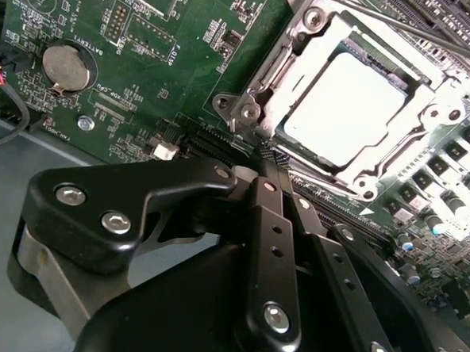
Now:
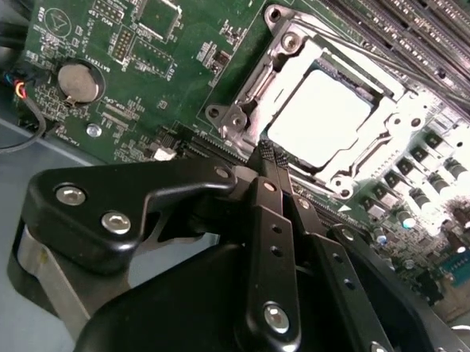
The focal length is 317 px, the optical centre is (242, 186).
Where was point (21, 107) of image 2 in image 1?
[1, 96]
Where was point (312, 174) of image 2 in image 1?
[333, 174]
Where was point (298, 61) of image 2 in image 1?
[322, 42]
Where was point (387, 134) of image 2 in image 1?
[422, 128]
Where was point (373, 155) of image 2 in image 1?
[404, 153]
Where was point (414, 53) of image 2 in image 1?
[459, 33]
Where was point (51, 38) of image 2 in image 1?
[33, 15]
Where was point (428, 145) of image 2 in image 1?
[466, 141]
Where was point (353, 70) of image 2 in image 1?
[386, 52]
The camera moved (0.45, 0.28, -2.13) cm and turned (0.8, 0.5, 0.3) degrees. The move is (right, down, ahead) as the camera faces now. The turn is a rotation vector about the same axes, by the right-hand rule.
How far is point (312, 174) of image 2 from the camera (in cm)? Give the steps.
Match in image 1: (333, 174)
Lens distortion: small
With the camera's turn undone = (333, 174) rotated by (-0.8, -0.5, -0.3) degrees = (330, 178)
Disparity in x = 330 - 312 = 18 px
Pixels from centre = 330 - 242 = 88 px
Depth = (focal length * move right - pixels from centre * move ahead) / disparity = (317 * 0.45 - 88 * (-2.13)) / 18 = (142.65 - (-187.44)) / 18 = 330.09 / 18 = 18.3 cm
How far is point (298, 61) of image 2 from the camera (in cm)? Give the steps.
Match in image 1: (322, 42)
Lens distortion: small
With the camera's turn undone = (322, 42) rotated by (-0.8, -0.5, -0.3) degrees = (318, 47)
Disparity in x = 318 - 298 = 20 px
Pixels from centre = 318 - 242 = 76 px
Depth = (focal length * move right - pixels from centre * move ahead) / disparity = (317 * 0.45 - 76 * (-2.13)) / 20 = (142.65 - (-161.88)) / 20 = 304.53 / 20 = 15.2 cm
